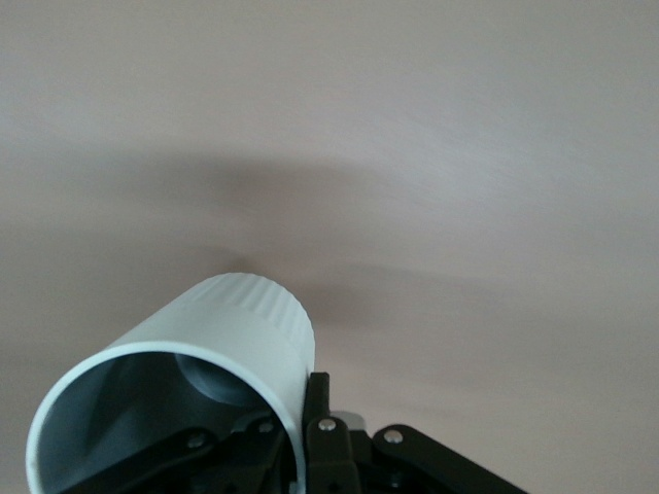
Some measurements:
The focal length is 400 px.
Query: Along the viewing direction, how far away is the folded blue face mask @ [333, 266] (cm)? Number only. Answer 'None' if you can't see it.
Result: None
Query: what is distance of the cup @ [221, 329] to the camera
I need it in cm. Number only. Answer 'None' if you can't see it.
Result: 13.0
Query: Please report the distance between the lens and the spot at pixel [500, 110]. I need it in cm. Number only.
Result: 23.7
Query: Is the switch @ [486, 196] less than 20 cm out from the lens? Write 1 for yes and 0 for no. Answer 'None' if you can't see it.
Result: None
